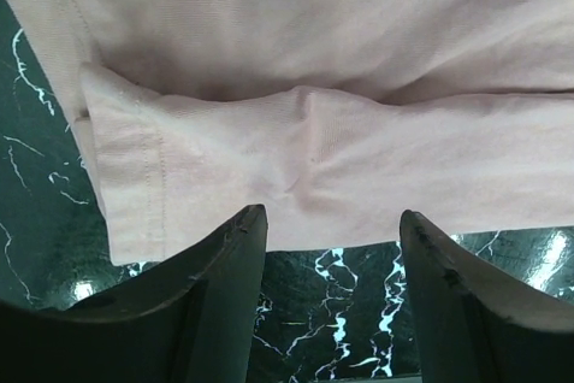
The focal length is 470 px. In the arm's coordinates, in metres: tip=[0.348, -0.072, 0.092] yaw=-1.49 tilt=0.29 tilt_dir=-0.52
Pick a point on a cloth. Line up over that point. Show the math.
Cloth: at (475, 46)
Where the gripper would land: (312, 122)
Error right in the image ≈ 0.071 m
Error up in the image ≈ 0.025 m
Image right, in the arm's axes = (cos(yaw), sin(yaw)) = (cos(-1.49), sin(-1.49)) = (0.081, -0.997)
Image up, in the arm's axes = (-sin(yaw), cos(yaw)) = (0.997, 0.081)
Move = error right * image right + error up * image up = 0.071 * (0.081, -0.997) + 0.025 * (0.997, 0.081) = (0.031, -0.069) m
New position = tip + move = (0.348, -0.072) + (0.031, -0.069) = (0.379, -0.141) m
Length of the move = sqrt(0.031^2 + (-0.069)^2) = 0.076 m
Lined up before moving (within 0.02 m)? 0.076 >= 0.02, so no
